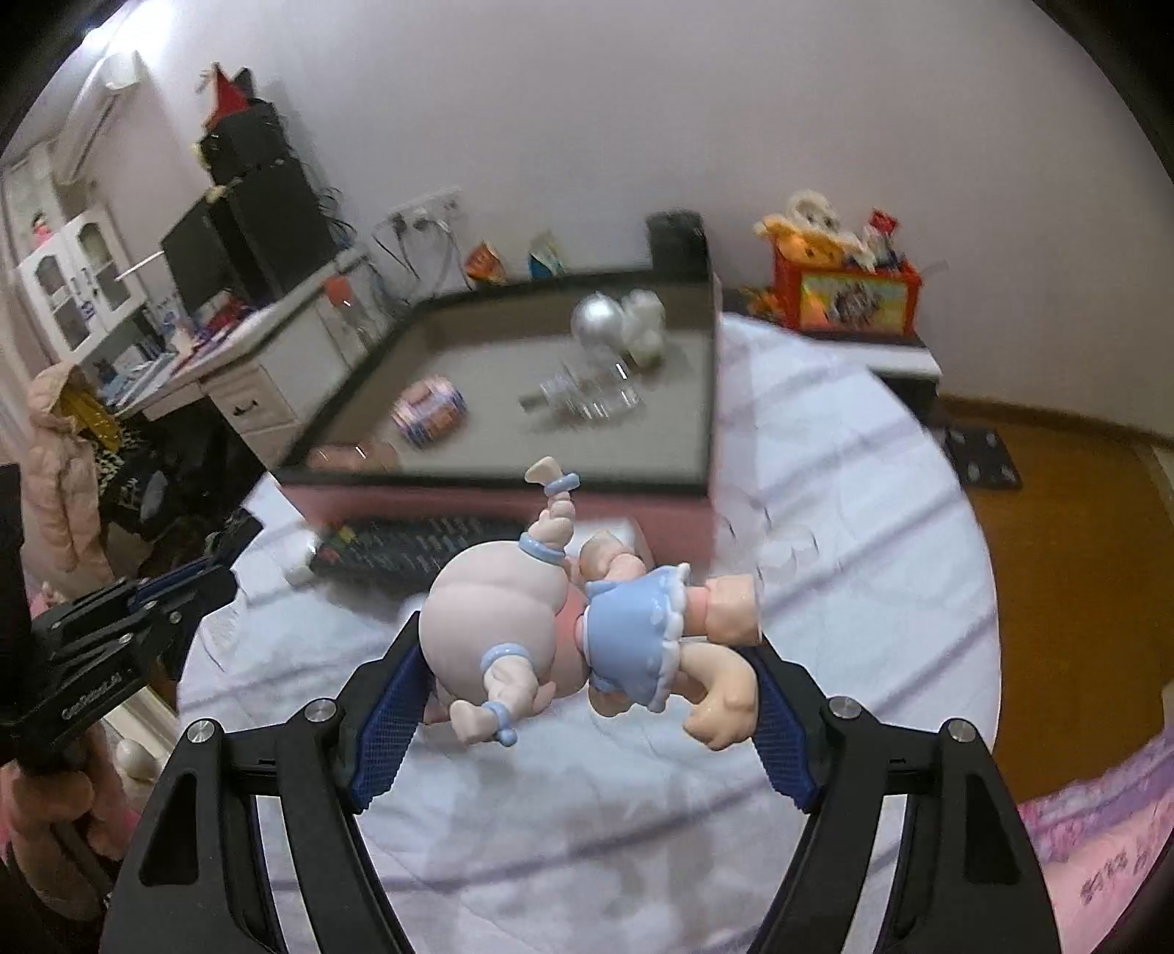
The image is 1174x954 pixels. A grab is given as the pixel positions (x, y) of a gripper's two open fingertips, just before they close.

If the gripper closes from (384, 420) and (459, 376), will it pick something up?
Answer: No

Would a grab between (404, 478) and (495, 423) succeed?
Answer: No

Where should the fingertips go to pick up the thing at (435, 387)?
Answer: [[392, 443], [474, 396]]

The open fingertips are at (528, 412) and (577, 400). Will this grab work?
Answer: No

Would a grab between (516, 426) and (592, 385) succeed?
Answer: Yes

